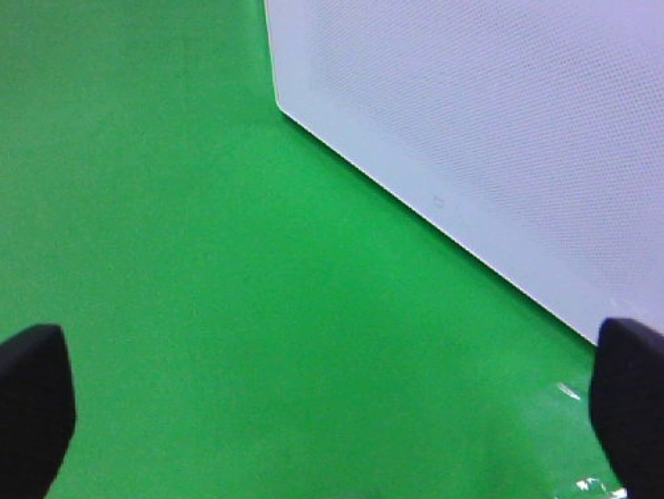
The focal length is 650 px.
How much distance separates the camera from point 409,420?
1.244ft

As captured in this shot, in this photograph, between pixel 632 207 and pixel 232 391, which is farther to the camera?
pixel 232 391

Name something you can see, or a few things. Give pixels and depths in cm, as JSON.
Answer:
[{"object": "swung-out door", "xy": [536, 109], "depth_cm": 32.5}]

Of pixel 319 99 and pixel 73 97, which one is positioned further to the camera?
pixel 73 97

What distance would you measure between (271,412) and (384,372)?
0.07 m

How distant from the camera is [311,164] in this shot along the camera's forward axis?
0.51 meters

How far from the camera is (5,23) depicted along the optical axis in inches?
26.00

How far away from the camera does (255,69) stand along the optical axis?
0.59 meters

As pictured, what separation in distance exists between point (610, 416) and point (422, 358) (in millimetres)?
288

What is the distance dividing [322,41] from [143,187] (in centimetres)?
18.0

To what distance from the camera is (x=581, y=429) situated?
0.37 meters

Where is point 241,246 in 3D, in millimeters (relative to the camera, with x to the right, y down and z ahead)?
(-64, -2, 463)

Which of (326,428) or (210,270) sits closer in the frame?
(326,428)

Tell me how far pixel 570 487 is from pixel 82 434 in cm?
26.7

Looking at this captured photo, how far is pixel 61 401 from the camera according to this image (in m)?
0.12

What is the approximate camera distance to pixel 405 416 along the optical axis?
380 millimetres

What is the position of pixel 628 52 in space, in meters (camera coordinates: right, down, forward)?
(0.124, -0.082, 0.268)

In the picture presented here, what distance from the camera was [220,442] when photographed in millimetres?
375
